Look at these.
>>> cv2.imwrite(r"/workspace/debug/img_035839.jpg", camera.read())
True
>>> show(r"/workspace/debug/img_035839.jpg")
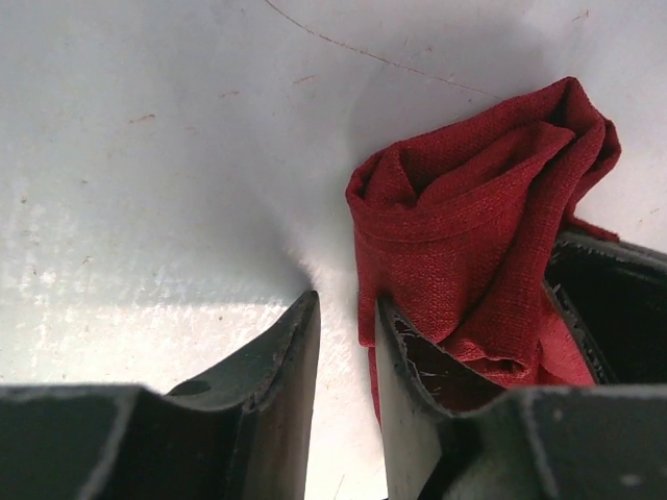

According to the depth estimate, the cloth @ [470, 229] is 111mm from the camera.
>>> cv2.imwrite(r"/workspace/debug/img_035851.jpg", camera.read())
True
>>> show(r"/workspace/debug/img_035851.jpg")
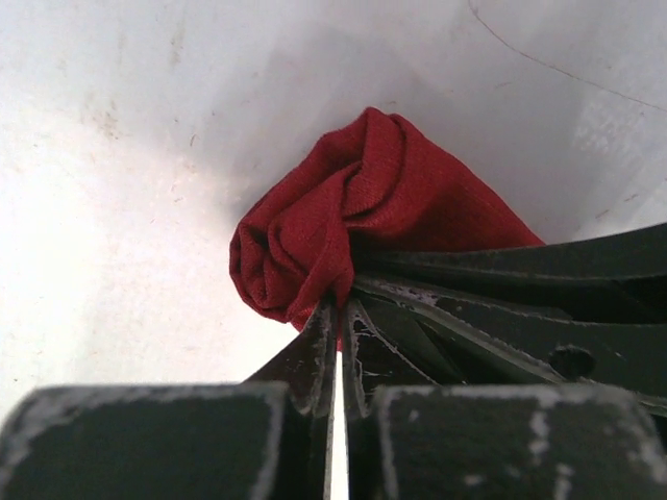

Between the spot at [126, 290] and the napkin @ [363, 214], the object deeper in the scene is the spot at [126, 290].
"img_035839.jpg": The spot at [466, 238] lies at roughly 112mm from the camera.
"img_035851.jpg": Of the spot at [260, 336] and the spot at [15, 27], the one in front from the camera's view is the spot at [15, 27].
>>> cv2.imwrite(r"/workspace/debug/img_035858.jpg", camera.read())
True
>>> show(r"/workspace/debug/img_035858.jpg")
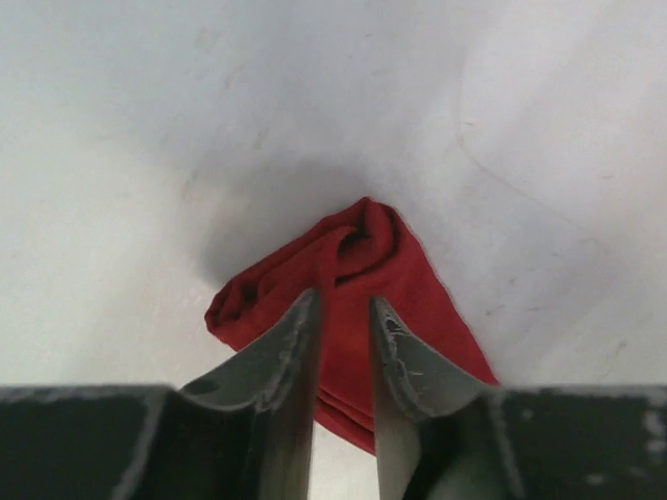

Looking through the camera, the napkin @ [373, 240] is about 174mm away.
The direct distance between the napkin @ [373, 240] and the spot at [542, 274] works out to 123mm.
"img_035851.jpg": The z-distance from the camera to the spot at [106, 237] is 152mm.
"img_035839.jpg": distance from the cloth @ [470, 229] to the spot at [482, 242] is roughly 6mm
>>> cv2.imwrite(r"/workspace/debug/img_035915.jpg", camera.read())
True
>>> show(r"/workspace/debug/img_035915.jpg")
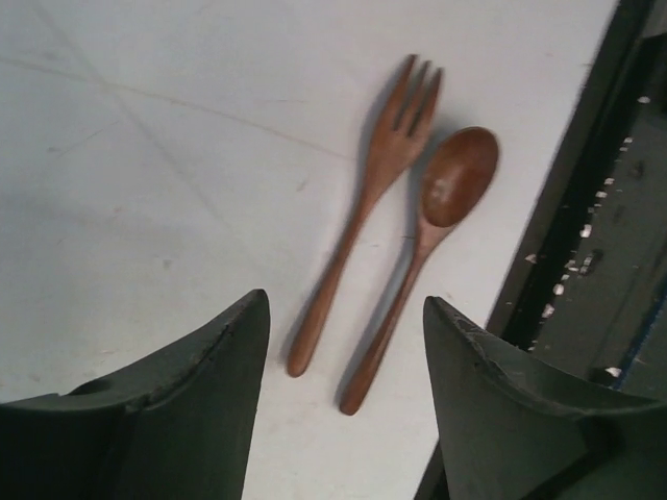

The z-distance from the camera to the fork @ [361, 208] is 212mm.
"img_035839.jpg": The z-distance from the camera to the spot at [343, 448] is 255mm.
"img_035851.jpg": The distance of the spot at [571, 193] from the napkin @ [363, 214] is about 83mm.
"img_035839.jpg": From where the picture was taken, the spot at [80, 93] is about 83mm away.
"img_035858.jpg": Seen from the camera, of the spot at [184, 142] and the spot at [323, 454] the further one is the spot at [323, 454].
